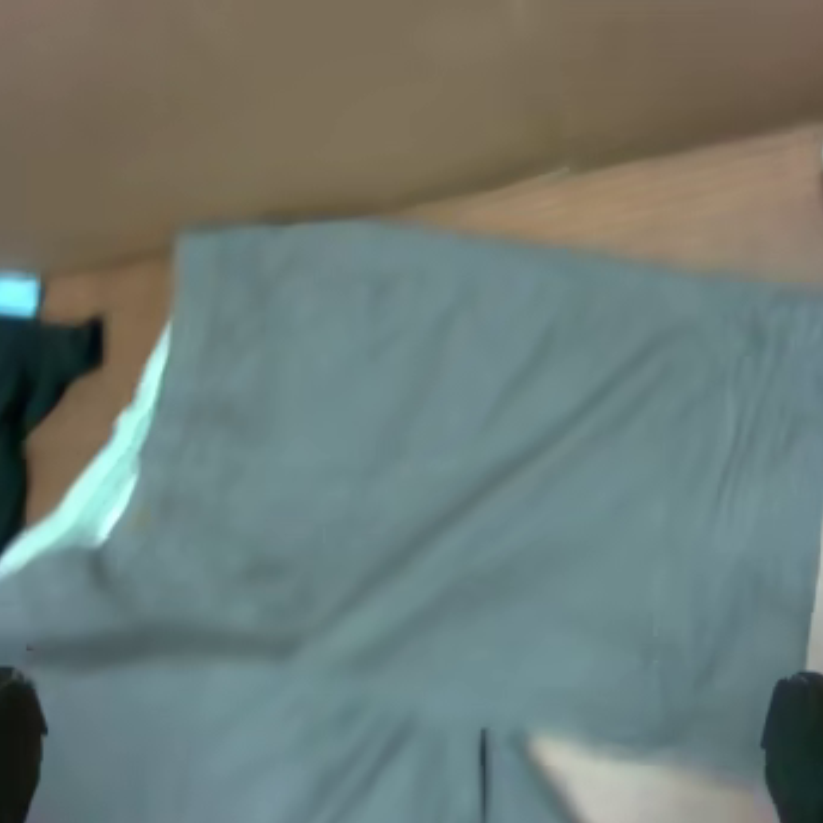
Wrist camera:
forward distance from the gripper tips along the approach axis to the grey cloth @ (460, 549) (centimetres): 35.4
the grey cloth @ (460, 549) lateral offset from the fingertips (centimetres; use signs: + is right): 3.5
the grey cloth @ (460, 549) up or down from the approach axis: down
